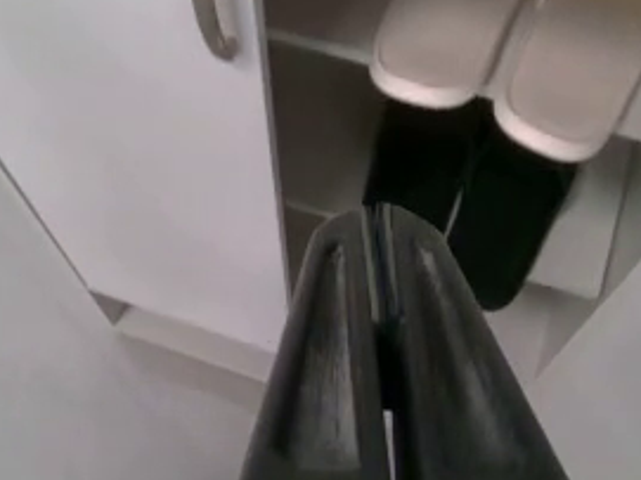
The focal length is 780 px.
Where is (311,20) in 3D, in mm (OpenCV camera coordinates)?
(-7, -152, 542)

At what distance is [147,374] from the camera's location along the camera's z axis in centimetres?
105.8

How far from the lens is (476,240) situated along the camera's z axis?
2.304 feet

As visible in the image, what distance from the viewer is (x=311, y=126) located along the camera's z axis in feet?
2.605

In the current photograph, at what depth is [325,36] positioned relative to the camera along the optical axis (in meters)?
0.533

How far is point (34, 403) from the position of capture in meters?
1.058

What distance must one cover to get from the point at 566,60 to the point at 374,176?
0.252 meters

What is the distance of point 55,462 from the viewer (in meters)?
1.036

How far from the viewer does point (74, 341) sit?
1.088 m

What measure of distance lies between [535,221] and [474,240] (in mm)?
58

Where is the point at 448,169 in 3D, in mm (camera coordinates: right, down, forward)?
(117, -66, 724)

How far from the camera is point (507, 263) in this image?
70.7cm

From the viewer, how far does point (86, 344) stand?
1.087 metres

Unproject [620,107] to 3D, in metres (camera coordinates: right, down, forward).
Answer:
(0.192, -0.085, 0.500)
